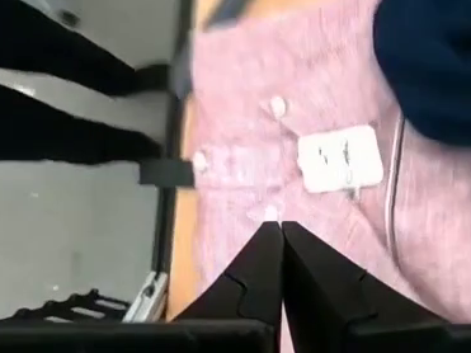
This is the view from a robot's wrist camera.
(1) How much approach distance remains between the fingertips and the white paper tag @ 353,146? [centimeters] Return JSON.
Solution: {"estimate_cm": 17.9}
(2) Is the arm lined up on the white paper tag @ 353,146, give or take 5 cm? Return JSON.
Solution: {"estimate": false}
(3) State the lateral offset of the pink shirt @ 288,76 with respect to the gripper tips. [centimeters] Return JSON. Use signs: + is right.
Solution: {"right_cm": 3.0}
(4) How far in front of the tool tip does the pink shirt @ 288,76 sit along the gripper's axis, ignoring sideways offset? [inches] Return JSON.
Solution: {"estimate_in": 9.5}
